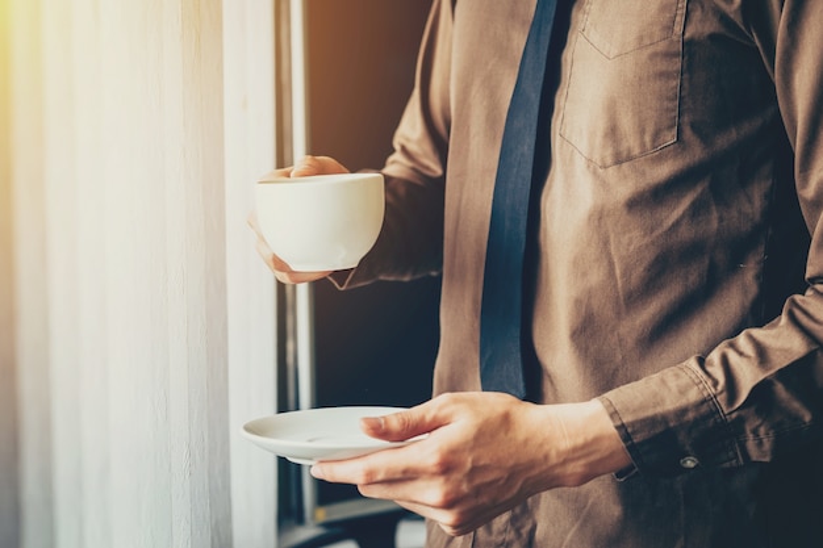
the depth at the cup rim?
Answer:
About 114.4 cm
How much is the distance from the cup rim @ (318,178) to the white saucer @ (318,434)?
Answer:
About 21.0 cm
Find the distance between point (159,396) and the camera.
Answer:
About 131.8 cm
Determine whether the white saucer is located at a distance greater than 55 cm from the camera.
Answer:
Yes
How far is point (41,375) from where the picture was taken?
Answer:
About 119.9 cm
